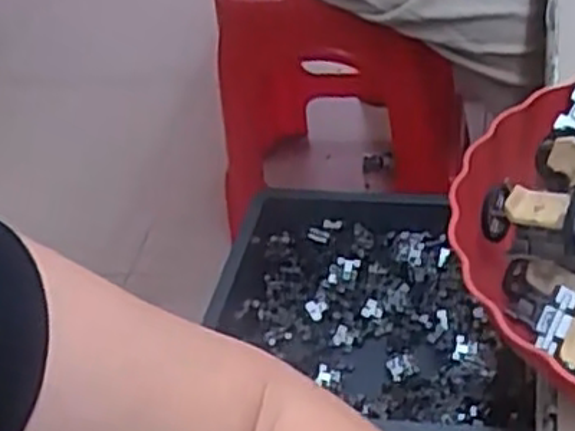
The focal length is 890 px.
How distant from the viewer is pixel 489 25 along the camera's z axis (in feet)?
3.982

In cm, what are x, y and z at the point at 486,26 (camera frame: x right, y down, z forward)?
(27.7, -26.2, 122.1)

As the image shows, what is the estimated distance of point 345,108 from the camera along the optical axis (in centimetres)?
210.3

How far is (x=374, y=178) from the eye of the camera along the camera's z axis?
1975mm

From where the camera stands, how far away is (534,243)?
15.88 inches

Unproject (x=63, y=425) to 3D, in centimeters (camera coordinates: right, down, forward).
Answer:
(-5.9, 5.7, 24.8)

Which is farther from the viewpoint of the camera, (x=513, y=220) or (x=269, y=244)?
(x=269, y=244)

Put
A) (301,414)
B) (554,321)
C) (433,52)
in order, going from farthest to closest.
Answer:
(433,52) → (554,321) → (301,414)

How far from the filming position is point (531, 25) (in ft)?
3.771

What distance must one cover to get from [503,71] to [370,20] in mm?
219

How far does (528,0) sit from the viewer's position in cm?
124.6

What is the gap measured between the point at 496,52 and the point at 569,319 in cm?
93.2

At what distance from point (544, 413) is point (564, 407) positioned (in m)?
0.011

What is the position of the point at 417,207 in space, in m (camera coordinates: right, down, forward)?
(0.203, -0.012, 1.362)

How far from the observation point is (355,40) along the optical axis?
4.700 feet

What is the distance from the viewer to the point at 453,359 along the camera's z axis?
3.932ft

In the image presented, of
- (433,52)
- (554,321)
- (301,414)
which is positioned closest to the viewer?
(301,414)

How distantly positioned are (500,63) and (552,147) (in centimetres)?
90.0

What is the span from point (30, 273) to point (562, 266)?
249 mm

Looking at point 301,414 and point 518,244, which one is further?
point 518,244

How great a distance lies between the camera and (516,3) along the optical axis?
1.242 metres

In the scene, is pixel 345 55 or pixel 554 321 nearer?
pixel 554 321

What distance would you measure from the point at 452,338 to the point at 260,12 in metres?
0.651
